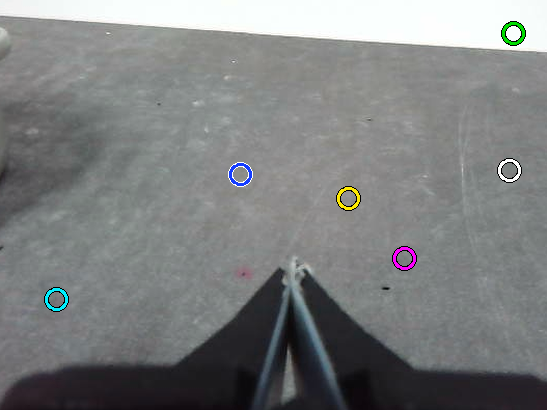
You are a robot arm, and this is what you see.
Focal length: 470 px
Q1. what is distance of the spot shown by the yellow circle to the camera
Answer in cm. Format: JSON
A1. {"value_cm": 37.1}

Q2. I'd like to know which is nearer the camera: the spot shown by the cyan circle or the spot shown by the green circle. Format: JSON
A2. {"value": "spot shown by the cyan circle"}

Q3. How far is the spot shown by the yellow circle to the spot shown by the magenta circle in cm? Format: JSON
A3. {"value_cm": 7.6}

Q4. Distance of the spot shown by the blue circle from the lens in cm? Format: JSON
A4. {"value_cm": 39.6}

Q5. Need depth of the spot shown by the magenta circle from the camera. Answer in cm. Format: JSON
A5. {"value_cm": 31.5}

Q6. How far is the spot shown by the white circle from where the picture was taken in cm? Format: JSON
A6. {"value_cm": 41.3}

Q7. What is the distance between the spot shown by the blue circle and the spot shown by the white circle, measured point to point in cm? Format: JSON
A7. {"value_cm": 24.1}

